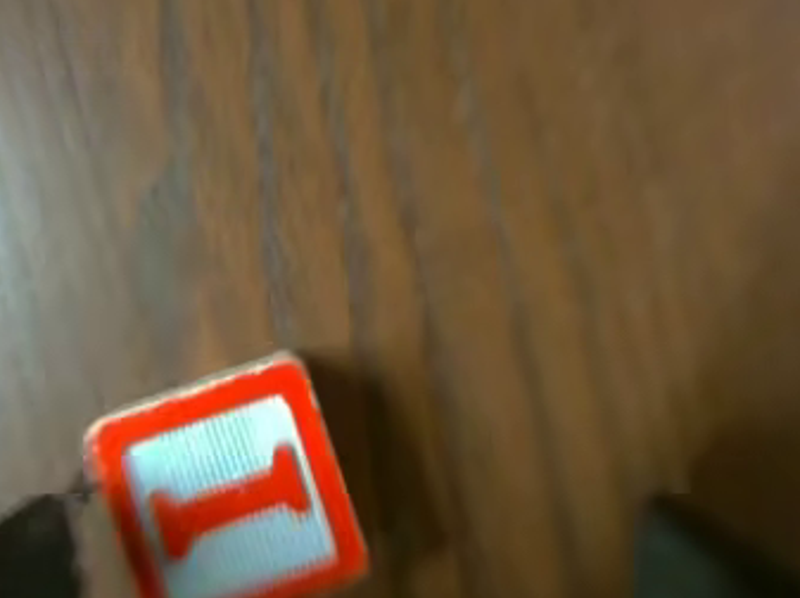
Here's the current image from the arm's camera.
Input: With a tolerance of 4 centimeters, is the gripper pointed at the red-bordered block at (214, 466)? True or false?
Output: True.
